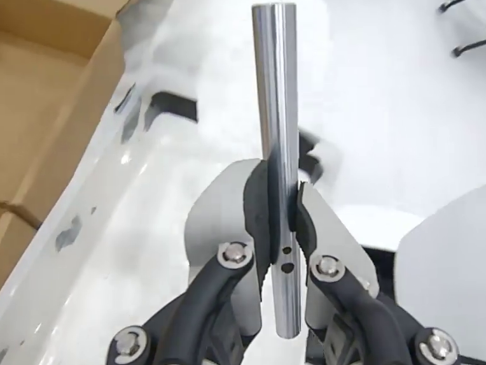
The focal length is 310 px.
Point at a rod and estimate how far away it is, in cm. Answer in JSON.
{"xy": [274, 21], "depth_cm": 10.0}
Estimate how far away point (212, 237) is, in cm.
9.7
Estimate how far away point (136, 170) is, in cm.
31.7
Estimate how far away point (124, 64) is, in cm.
35.4
